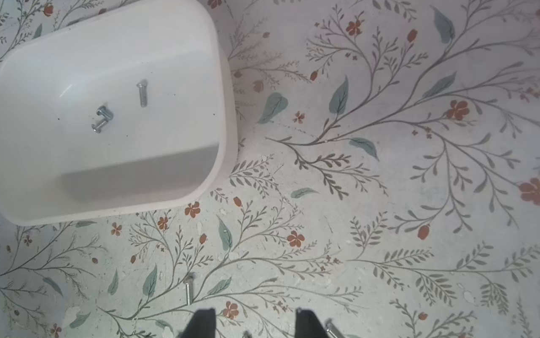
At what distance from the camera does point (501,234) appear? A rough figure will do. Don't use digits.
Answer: Twenty-two centimetres.
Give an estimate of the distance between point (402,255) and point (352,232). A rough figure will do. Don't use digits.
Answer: Four centimetres.
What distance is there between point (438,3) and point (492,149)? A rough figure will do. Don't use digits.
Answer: Twelve centimetres.
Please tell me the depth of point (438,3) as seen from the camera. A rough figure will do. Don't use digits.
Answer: Twenty-four centimetres.
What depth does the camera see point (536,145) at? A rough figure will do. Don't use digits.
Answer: Twenty-two centimetres.
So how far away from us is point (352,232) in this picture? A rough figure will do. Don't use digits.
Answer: Twenty-five centimetres.
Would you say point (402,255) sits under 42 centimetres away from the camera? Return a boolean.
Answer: True
